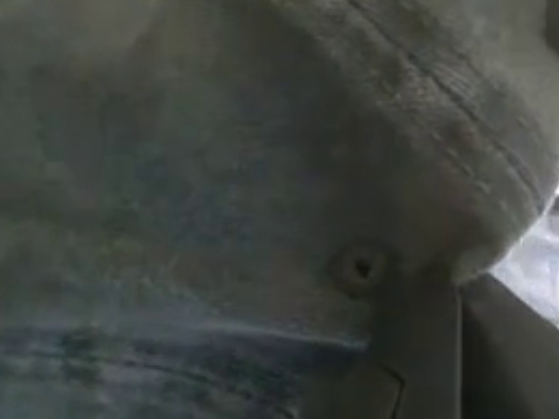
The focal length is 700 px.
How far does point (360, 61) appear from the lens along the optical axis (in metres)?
0.106

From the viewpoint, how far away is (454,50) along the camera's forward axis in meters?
0.103

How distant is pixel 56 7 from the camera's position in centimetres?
12.4

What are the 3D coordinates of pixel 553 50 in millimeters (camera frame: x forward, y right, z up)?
(112, 46, 27)

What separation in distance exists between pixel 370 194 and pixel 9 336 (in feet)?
0.213

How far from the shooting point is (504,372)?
7.0 centimetres

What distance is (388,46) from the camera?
10.4cm

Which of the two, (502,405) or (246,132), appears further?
(246,132)

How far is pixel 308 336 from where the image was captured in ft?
0.363

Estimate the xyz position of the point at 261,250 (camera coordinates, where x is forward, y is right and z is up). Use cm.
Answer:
(11.6, -0.3, -0.7)

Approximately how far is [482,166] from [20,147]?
0.254 feet

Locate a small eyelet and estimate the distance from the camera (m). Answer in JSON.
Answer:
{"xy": [364, 267], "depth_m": 0.110}

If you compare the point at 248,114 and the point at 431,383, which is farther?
the point at 248,114

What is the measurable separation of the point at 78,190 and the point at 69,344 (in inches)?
1.01

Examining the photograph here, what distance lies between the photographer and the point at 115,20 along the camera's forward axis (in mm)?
121

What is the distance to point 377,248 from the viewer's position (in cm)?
11.0
